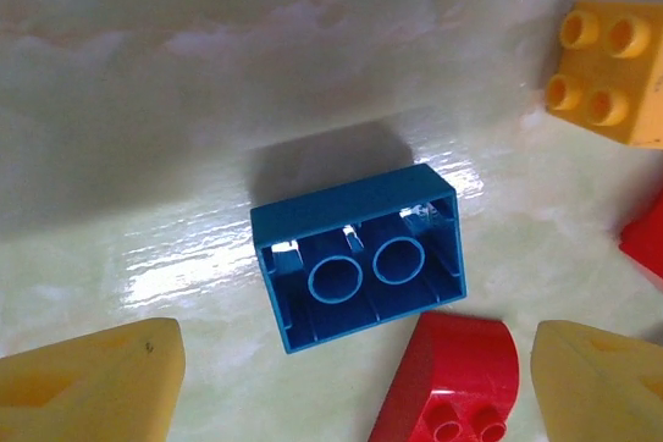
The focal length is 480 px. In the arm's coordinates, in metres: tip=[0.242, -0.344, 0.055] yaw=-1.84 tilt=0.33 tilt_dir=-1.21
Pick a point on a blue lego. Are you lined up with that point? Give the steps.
Blue lego: at (358, 274)
Where the gripper would land: (335, 265)
Gap right in the picture ≈ 0.005 m
Gap up in the picture ≈ -0.003 m
Picture right, in the arm's axes = (cos(yaw), sin(yaw)) = (cos(-1.84), sin(-1.84)) = (-0.266, -0.964)
Picture up, in the arm's axes = (-sin(yaw), cos(yaw)) = (0.964, -0.266)
Move = gap right * picture right + gap up * picture up = 0.005 * (-0.266, -0.964) + (-0.003) * (0.964, -0.266) = (-0.004, -0.004) m
Goal = tip + move = (0.242, -0.344) + (-0.004, -0.004) = (0.238, -0.348) m
Length of the move = sqrt((-0.004)^2 + (-0.004)^2) = 0.006 m
Lined up (within 0.02 m)? 0.006 < 0.02, so yes
